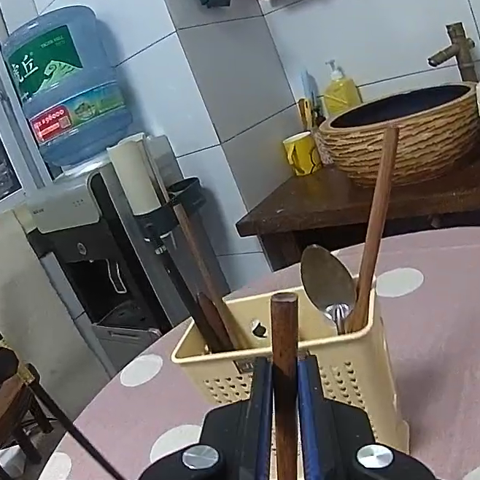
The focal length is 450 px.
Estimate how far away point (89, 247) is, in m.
1.031
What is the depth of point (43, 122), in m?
0.931
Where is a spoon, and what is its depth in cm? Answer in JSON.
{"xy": [329, 283], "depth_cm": 30.8}
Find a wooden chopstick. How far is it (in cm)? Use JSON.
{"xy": [284, 303], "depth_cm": 11.7}
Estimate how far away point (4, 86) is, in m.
1.047
